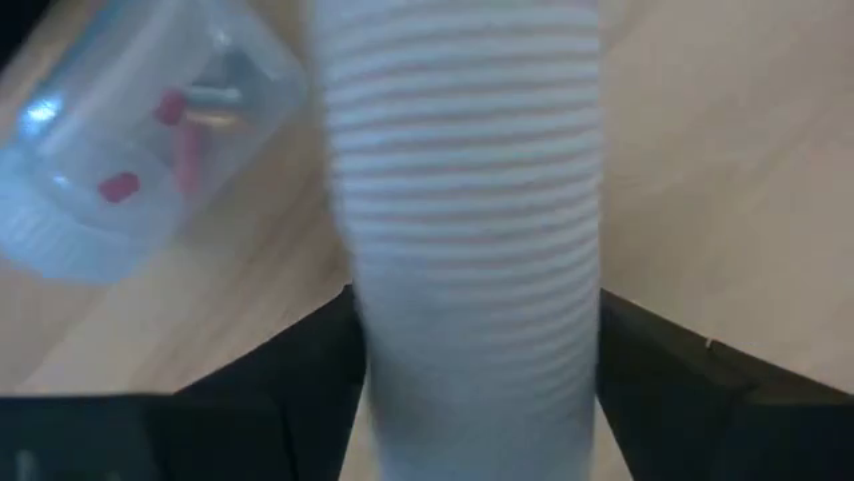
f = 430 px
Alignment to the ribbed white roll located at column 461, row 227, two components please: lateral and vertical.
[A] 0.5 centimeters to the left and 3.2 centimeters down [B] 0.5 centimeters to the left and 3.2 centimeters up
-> B
